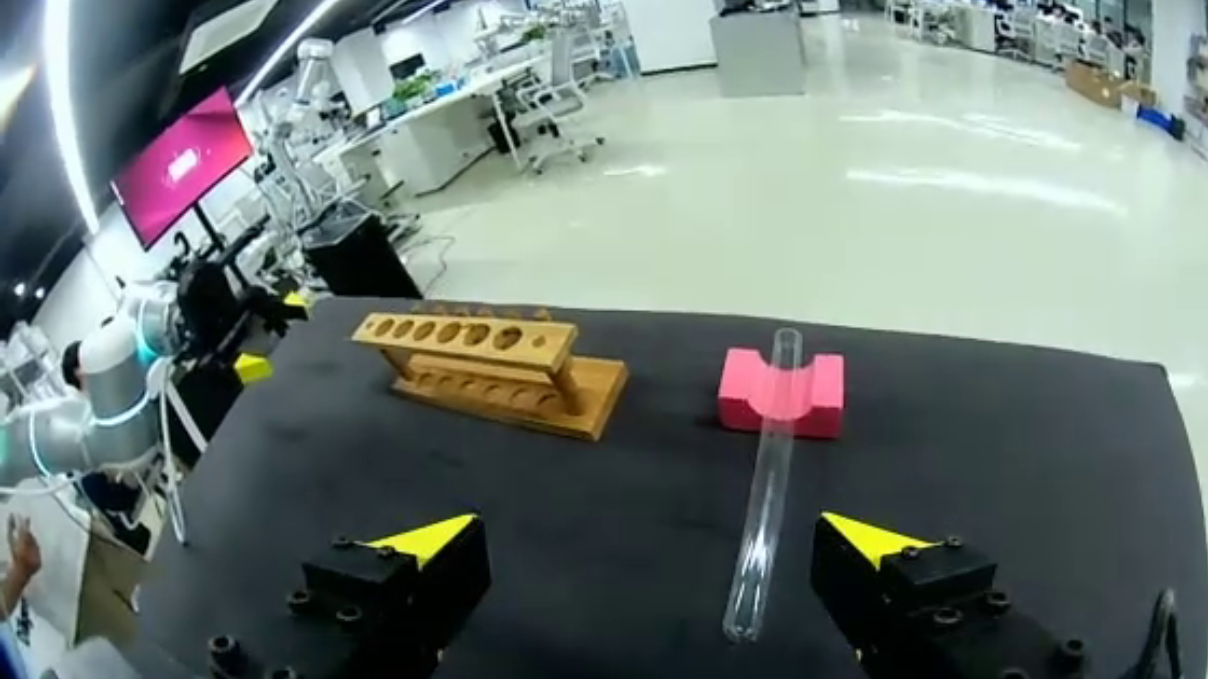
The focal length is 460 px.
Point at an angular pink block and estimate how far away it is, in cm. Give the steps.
Location: (745, 386)
Edge pixels: (719, 389), (842, 397)
Size in the image = √((842 − 719)² + (397 − 389)²) = 123 px
Real size ≈ 7.8 cm
Distance = focal length × real size / size in the image = 460 × 7.8 / 123 = 29.2 cm
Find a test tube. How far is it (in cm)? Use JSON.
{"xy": [745, 608], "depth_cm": 22.1}
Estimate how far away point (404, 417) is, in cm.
38.3
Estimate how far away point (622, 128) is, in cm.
318.4
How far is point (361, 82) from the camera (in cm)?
446.0
